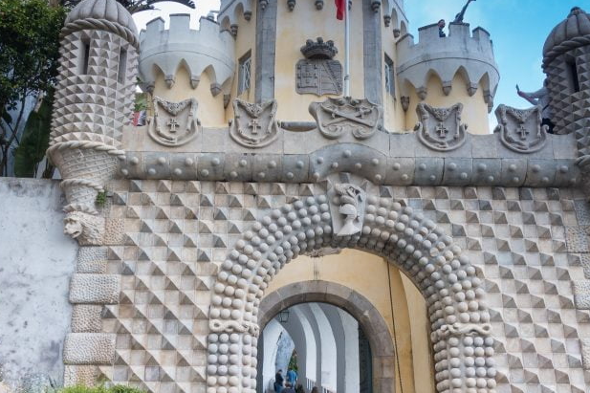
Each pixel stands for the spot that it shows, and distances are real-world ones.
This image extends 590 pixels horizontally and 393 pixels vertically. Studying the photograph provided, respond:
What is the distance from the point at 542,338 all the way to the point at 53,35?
9933 millimetres

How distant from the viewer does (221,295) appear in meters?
8.73

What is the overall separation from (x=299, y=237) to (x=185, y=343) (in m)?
2.16

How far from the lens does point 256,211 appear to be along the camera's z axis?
930cm

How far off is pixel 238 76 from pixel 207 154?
657 centimetres

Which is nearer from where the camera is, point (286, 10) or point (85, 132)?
point (85, 132)

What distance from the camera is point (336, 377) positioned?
68.0 ft

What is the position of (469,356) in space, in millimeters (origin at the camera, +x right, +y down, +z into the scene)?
(2354, 2152, 8757)

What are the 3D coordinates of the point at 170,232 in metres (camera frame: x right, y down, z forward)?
(-1.75, 0.51, 9.16)

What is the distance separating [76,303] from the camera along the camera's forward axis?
8651mm

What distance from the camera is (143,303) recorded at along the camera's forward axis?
8.75 m

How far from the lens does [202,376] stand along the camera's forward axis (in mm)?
8371

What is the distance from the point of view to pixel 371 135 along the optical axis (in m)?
9.63

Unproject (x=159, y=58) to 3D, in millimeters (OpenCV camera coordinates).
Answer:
(-3079, -3099, 15029)

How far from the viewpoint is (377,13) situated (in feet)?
50.9

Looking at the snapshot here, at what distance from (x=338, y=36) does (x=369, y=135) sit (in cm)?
613

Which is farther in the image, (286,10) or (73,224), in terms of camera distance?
(286,10)

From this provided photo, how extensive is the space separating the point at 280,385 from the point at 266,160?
16.2 meters

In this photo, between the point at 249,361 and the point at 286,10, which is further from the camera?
the point at 286,10

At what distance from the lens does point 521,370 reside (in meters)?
8.80

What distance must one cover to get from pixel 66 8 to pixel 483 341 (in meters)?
10.4
